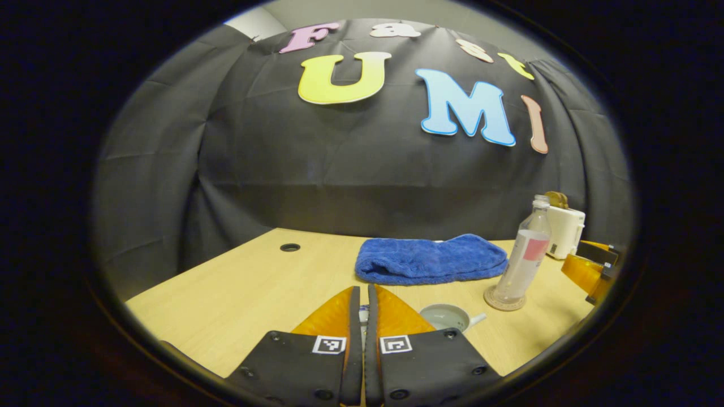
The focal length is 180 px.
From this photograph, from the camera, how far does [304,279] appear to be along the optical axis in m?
0.329

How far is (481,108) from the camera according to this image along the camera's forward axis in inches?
18.15

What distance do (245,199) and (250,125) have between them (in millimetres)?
336

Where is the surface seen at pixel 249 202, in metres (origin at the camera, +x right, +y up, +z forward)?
(-0.442, 0.027, 0.608)

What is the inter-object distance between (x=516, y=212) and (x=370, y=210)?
56.2cm

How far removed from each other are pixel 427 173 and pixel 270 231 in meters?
0.625

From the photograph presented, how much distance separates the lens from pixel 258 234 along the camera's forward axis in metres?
0.643

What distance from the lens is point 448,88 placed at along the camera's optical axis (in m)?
0.465

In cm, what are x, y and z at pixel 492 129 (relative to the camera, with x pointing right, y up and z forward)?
(47.0, 32.5, 47.0)

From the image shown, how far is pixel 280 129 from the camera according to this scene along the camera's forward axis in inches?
21.45

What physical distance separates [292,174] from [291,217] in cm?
17.8

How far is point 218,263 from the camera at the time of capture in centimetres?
33.1

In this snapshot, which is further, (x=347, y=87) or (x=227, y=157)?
(x=227, y=157)

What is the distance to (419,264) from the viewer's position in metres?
0.350

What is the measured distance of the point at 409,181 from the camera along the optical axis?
1.791 feet

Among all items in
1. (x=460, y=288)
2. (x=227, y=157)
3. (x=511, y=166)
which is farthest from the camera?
(x=227, y=157)

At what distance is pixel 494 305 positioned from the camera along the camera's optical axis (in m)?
0.207

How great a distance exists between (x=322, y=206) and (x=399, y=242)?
0.286 meters

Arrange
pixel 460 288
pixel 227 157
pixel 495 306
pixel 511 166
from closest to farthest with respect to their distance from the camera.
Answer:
pixel 495 306, pixel 460 288, pixel 511 166, pixel 227 157

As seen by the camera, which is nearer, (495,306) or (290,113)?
(495,306)

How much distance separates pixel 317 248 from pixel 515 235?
735 mm

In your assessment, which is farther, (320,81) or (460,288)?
(320,81)

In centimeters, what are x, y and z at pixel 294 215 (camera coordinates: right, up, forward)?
(-24.3, -2.8, 61.4)
